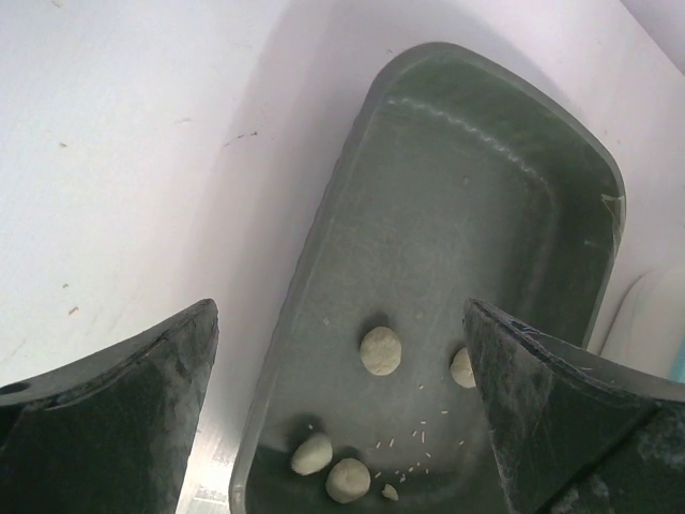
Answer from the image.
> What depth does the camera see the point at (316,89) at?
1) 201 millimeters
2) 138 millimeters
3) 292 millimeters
3
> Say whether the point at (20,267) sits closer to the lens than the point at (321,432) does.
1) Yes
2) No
1
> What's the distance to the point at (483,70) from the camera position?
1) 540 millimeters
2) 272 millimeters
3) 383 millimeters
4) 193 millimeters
2
